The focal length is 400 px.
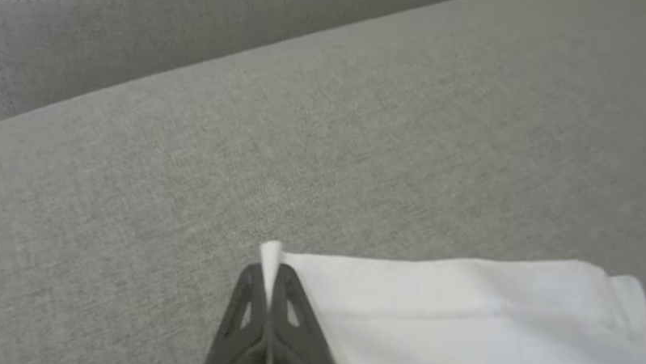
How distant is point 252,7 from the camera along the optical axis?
298mm

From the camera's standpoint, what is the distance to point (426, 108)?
0.175 meters

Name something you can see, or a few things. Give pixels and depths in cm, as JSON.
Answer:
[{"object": "white sleeve", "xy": [478, 353], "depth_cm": 11.5}]

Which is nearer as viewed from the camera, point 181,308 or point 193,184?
point 181,308

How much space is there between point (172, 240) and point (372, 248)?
0.067 metres

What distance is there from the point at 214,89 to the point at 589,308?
0.517 ft

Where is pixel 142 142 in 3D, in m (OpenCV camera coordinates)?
(-0.070, -0.016, 0.149)

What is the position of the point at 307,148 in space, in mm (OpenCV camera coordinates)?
(-6, -13, 156)

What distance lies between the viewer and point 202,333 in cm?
11.0

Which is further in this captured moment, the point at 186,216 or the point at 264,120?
the point at 264,120

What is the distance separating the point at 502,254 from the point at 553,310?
2.2cm

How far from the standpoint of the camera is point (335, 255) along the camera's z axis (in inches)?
5.13

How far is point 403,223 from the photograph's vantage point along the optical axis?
14.1 cm

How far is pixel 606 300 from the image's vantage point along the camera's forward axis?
129 mm

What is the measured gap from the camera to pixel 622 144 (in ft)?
0.583

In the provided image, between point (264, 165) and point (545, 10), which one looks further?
point (545, 10)

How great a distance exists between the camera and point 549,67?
0.660ft

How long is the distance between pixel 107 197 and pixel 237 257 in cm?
5.2
